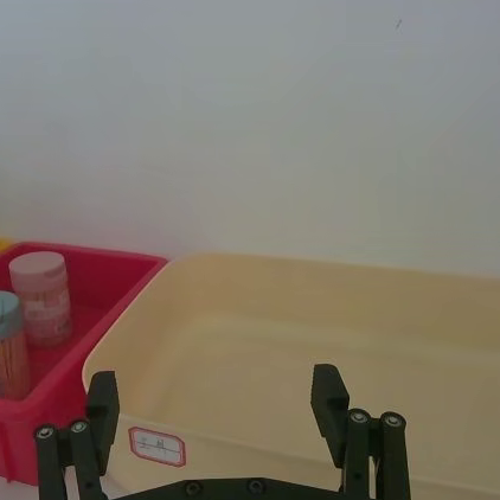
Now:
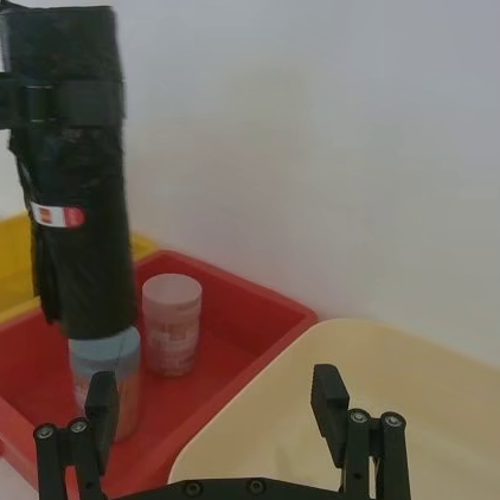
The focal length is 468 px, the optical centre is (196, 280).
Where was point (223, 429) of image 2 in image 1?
[112, 345]
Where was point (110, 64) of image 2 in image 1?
moved
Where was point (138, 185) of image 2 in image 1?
out of view
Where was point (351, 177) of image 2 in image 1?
[166, 138]
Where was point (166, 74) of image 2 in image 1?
out of view
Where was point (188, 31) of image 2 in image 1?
[0, 37]
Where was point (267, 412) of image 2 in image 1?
[144, 337]
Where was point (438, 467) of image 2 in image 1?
[284, 348]
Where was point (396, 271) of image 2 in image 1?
[217, 207]
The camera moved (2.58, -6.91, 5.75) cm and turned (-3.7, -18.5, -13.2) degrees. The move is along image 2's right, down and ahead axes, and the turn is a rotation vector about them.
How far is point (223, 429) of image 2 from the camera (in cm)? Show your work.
In image 1: (112, 345)
Lens distortion: small
Corrected for the turn = (112, 345) rotated by (3.7, 18.5, 13.2) degrees = (254, 311)
Shift in y = 311 - 429 = -118 px
Pixels from centre = 311 - 280 = 31 px
Depth = (focal length × move down - pixels from centre × move ahead) / shift = (468 × (-6.91) - 31 × 5.75) / (-118) = (-3233.88 - 178.25) / (-118) = -3412.13 / (-118) = 28.9 cm
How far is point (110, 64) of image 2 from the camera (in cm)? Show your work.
In image 1: it moved, so can't triangulate
Estimated depth ≈ 20.6 cm
